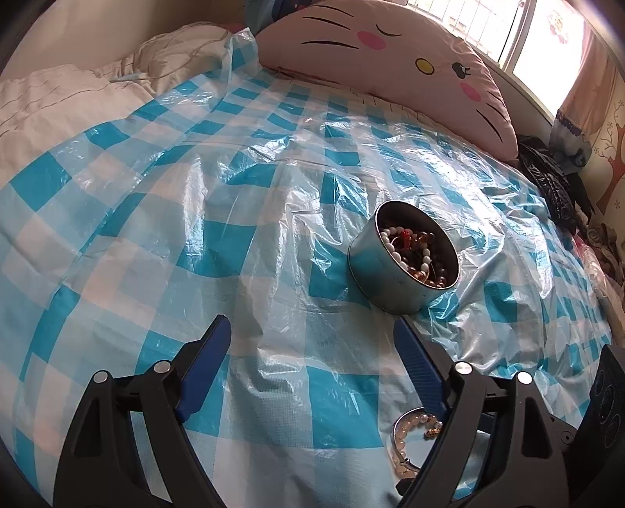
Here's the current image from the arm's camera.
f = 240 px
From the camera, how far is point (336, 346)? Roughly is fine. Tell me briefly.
Along the camera's viewing axis, point (336, 346) is 16 cm out.
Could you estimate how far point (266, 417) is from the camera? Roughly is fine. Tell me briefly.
Measured from the camera, point (266, 417) is 11 cm away.
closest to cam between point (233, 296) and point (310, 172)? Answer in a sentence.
When point (233, 296) and point (310, 172) are compared by distance to the camera, the closer is point (233, 296).
